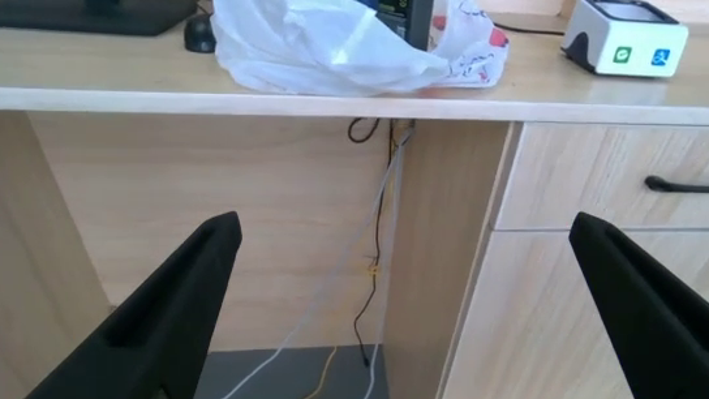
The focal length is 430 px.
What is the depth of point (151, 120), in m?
0.783
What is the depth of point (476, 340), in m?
0.601
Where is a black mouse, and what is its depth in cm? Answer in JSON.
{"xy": [200, 39], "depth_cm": 45.7}
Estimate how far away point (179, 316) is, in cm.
8.8
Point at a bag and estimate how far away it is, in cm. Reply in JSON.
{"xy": [297, 46], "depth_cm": 29.6}
